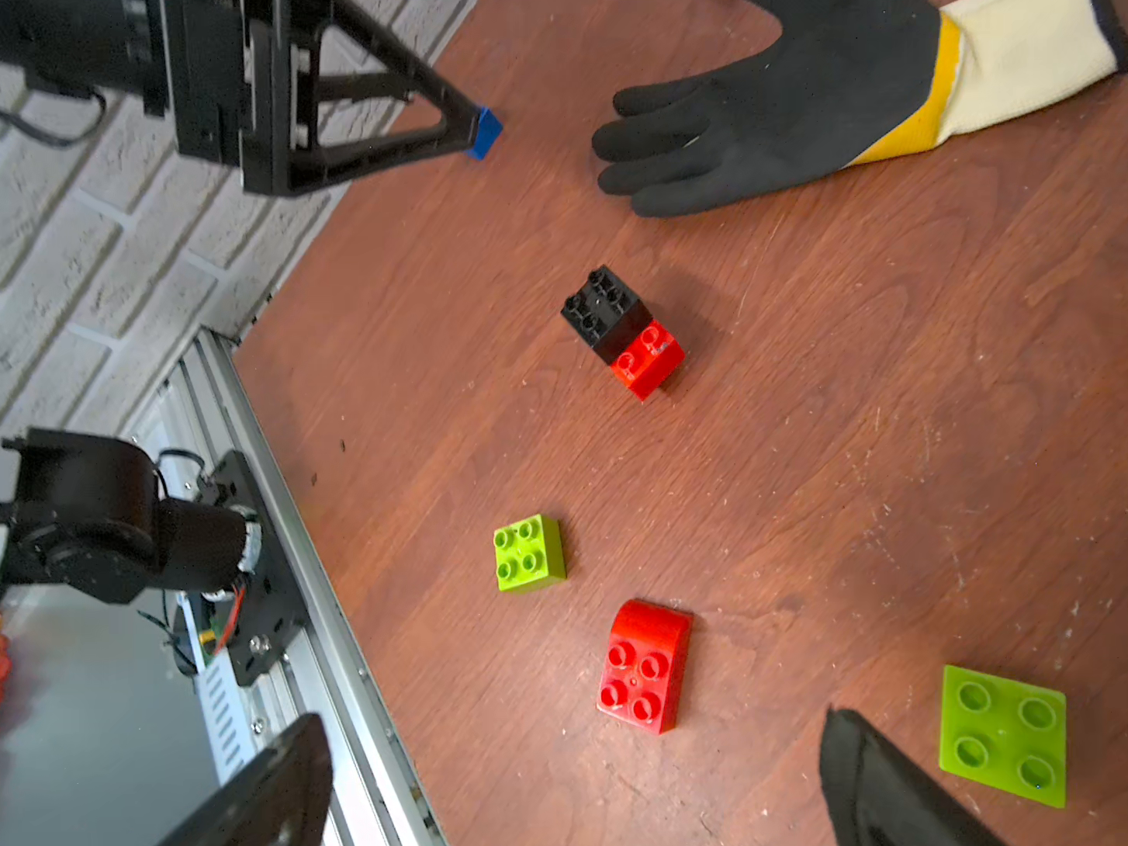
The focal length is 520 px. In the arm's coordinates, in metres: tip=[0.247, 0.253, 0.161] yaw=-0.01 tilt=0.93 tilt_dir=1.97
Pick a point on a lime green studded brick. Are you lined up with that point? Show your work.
Lime green studded brick: pixel (1001, 717)
Going straight down, the gripper lands at: (750, 696)
Error right in the image ≈ 0.082 m
Error up in the image ≈ -0.002 m
Image right, in the arm's axes = (cos(yaw), sin(yaw)) = (cos(-0.01), sin(-0.01)) = (1.000, -0.010)
Image up, in the arm's axes = (-sin(yaw), cos(yaw)) = (0.010, 1.000)
Move = error right × image right + error up × image up = 0.082 × (1.000, -0.010) + (-0.002) × (0.010, 1.000) = (0.082, -0.003) m
Target = tip + move = (0.247, 0.253) + (0.082, -0.003) = (0.329, 0.250) m
Distance to move = √(0.082² + (-0.003)²) = 0.082 m
Lined up (within 0.02 m)? 0.082 ≥ 0.02, so no
